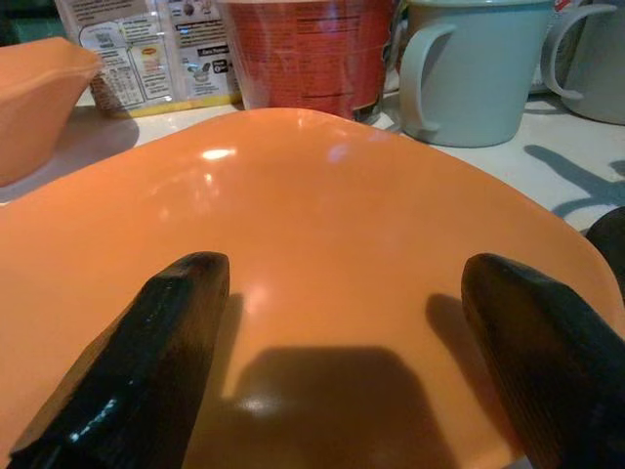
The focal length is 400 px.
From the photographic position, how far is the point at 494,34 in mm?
209

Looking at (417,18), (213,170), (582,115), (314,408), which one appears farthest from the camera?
(582,115)

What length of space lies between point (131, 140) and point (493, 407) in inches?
11.14

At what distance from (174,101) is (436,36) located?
0.733 ft

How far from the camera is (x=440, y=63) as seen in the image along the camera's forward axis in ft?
0.73

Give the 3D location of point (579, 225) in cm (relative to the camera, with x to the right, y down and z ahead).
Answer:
(11.5, -0.4, 17.2)

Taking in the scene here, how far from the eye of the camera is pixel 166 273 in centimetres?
8.2

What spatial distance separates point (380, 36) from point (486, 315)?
0.21 metres

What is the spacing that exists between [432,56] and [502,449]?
208 mm

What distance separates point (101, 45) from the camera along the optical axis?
29.5cm

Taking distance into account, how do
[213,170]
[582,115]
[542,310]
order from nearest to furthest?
[542,310]
[213,170]
[582,115]

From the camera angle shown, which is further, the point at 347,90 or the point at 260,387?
the point at 347,90

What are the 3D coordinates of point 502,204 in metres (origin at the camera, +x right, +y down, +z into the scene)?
(0.067, -0.011, 0.142)

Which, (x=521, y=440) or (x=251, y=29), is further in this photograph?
(x=251, y=29)

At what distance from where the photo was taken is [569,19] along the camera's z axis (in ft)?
0.82

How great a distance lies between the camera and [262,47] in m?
0.24

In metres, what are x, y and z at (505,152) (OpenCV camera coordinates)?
(0.115, -0.050, 0.240)

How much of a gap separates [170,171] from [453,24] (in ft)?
0.54

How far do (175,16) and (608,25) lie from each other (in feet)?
0.99

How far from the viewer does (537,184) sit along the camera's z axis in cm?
20.6

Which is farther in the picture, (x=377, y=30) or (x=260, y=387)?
(x=377, y=30)

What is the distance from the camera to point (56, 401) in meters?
0.06

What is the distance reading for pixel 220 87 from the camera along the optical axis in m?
0.34
